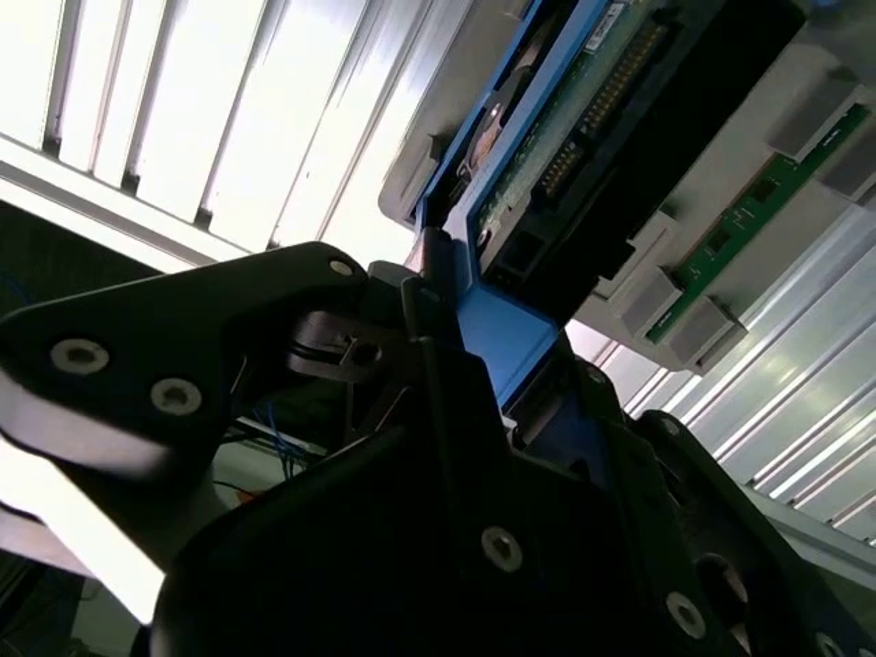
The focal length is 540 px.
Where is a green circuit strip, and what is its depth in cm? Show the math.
Location: (783, 177)
Opposite edges: (734, 202), (762, 228)
Span in the image = √((762 − 734)² + (228 − 202)²) = 38 px
True span ≈ 1.9 cm
Distance from the camera = focal length × true span / span in the image = 540 × 1.9 / 38 = 27.0 cm
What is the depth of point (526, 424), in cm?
13.0
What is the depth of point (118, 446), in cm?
6.3
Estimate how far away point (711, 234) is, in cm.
27.3
